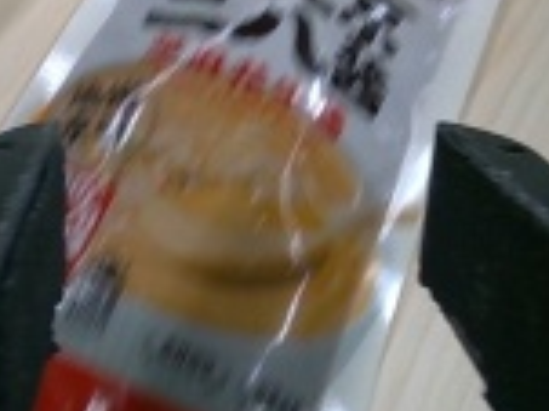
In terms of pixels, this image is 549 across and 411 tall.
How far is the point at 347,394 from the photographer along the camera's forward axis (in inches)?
6.33

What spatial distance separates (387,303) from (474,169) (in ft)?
0.273

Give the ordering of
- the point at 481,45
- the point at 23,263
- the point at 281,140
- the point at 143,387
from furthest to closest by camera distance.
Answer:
the point at 481,45
the point at 281,140
the point at 143,387
the point at 23,263

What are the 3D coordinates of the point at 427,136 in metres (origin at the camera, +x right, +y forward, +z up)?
(0.034, 0.185, 0.016)

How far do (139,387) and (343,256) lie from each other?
4.9 cm

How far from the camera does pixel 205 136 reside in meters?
0.163

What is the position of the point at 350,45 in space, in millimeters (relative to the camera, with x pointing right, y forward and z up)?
(17, 180, 36)

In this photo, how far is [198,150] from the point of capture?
162 mm

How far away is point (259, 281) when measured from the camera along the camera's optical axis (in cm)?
15.7

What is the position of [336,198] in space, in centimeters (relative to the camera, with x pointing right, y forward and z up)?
(1.2, 16.7, 0.2)

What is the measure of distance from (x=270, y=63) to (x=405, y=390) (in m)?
0.073

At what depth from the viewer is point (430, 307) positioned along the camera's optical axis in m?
0.177

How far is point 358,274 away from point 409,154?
32 millimetres

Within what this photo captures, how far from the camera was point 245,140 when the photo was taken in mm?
165

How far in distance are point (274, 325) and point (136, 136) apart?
4.7 centimetres

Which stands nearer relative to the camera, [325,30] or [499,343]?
[499,343]

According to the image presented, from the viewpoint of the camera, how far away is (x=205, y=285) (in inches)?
6.07

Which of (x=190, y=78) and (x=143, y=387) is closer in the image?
(x=143, y=387)

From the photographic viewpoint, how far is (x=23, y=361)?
76 mm

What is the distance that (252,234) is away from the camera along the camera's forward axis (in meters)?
0.159

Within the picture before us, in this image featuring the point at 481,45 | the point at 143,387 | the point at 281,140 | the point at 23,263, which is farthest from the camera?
the point at 481,45
